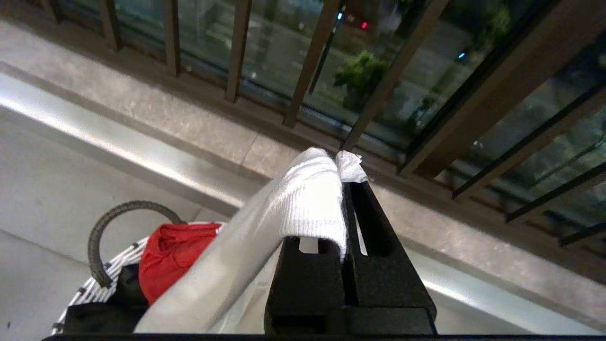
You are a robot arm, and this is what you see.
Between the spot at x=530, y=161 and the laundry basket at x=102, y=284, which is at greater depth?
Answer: The spot at x=530, y=161, by depth.
